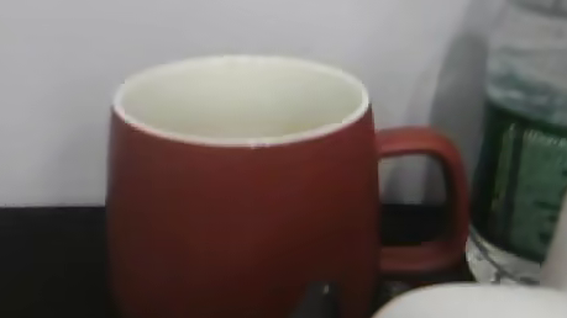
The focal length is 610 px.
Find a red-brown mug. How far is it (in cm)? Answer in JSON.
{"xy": [245, 197], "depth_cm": 14.4}
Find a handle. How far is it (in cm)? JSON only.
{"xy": [442, 253], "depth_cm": 20.5}
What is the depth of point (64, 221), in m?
0.244
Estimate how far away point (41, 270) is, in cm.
21.5
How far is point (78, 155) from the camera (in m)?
0.254
